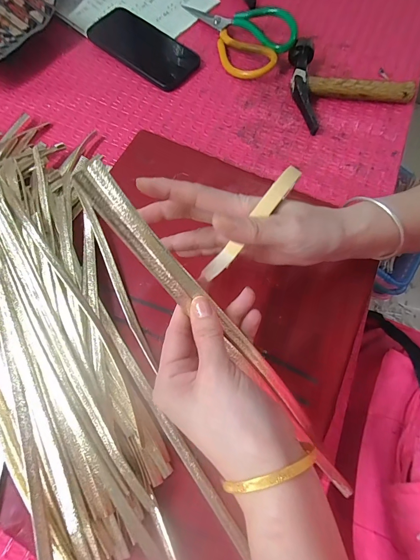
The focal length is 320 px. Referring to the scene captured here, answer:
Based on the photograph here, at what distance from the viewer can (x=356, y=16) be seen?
1.586 ft

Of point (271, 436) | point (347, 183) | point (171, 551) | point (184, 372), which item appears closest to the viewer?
point (271, 436)

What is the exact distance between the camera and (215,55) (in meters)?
0.445

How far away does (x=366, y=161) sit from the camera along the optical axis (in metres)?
0.396

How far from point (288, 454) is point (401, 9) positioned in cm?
65.5

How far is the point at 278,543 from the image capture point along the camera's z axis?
0.493ft

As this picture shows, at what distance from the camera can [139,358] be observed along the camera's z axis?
29.6 cm

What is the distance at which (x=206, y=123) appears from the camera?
1.340 ft

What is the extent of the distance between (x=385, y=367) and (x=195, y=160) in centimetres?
31.7

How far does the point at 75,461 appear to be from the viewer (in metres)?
0.240

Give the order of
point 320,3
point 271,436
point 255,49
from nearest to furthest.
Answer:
point 271,436
point 255,49
point 320,3

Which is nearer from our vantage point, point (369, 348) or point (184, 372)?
point (184, 372)

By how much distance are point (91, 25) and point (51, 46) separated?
67 mm

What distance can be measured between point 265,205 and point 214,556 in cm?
26.8

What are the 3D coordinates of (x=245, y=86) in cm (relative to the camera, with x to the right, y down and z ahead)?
(4.9, -26.9, 42.9)

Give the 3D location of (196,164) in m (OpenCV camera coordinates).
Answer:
(-0.017, -0.136, 0.366)

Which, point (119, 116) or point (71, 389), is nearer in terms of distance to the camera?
point (71, 389)

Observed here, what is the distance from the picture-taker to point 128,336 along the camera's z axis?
0.300 meters

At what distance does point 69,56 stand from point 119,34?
3.20 inches

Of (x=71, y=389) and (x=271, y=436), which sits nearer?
(x=271, y=436)

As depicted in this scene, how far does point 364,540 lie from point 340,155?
16.48 inches

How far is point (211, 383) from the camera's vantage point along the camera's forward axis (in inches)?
6.79

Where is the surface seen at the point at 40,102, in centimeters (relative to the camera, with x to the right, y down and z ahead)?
(-22.9, -24.0, 40.7)
